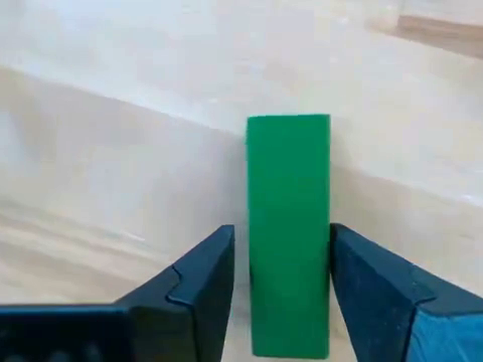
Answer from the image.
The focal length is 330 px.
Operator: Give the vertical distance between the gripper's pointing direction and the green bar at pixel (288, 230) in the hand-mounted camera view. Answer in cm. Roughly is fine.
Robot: 1 cm up.
